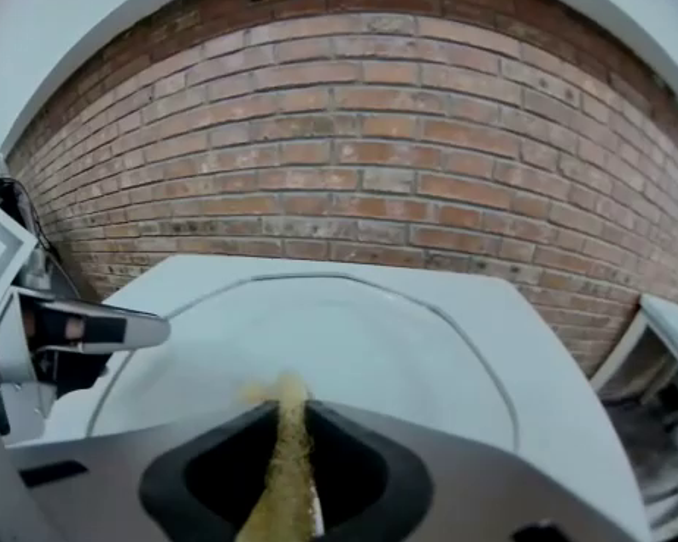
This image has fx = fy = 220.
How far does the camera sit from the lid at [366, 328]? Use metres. approx. 0.295 metres
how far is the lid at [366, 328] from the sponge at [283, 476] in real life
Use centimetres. approx. 22.5 centimetres
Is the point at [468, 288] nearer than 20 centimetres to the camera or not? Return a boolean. false
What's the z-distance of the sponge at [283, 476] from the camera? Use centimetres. approx. 7.9 centimetres
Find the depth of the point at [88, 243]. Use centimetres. approx. 60.9 centimetres
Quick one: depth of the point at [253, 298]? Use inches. approx. 13.2 inches
